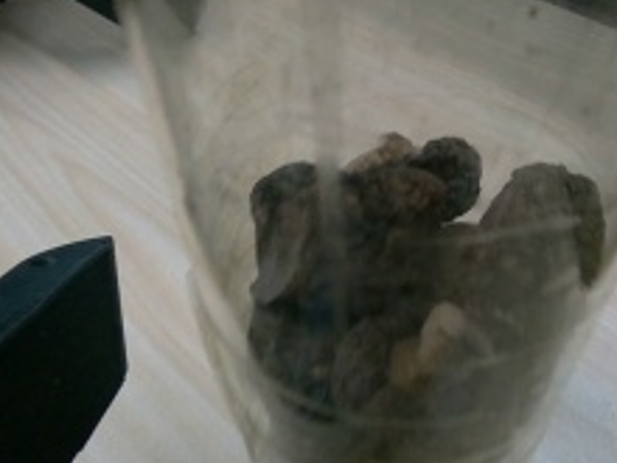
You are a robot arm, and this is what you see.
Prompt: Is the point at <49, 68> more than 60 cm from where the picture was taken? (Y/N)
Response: N

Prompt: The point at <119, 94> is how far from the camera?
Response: 27.2 cm or so.

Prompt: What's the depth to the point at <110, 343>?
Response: The depth is 8.4 cm.

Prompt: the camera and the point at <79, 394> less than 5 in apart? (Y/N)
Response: Y

